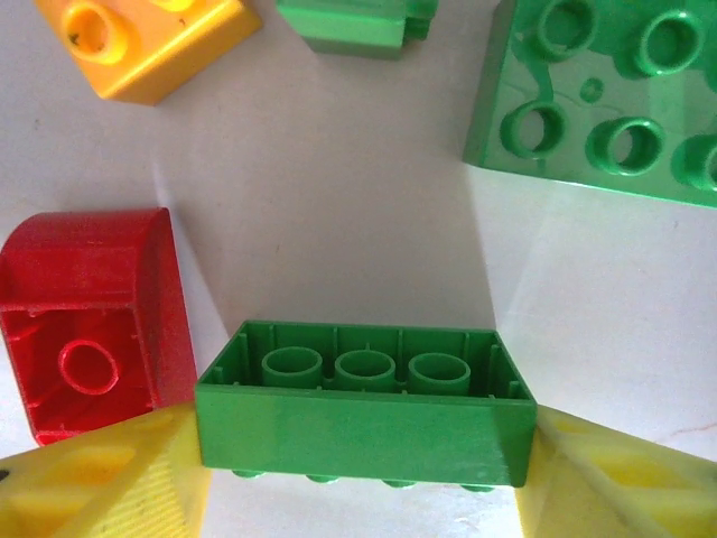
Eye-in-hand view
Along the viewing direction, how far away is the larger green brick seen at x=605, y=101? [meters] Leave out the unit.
0.07
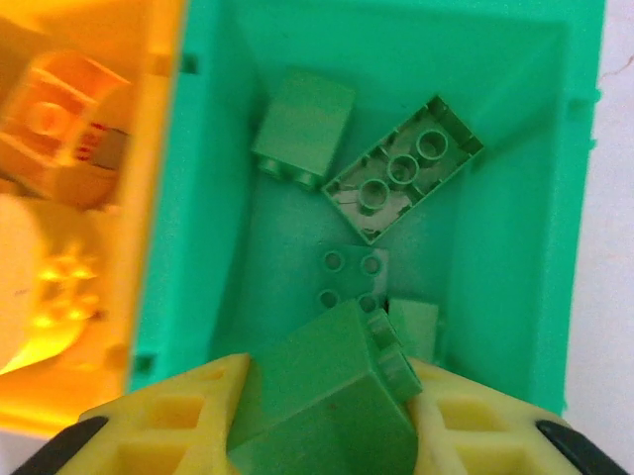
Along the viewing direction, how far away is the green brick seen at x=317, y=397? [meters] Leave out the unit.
0.06
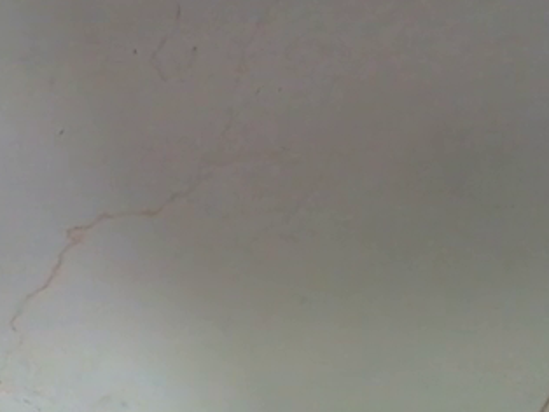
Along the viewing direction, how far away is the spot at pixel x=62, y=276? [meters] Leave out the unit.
0.16
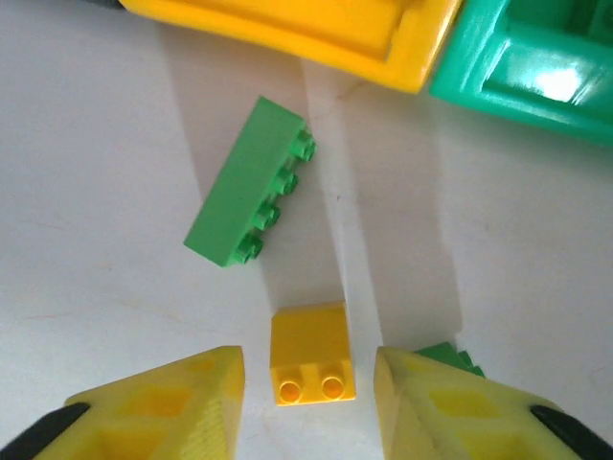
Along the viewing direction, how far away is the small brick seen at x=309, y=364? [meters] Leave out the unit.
0.14
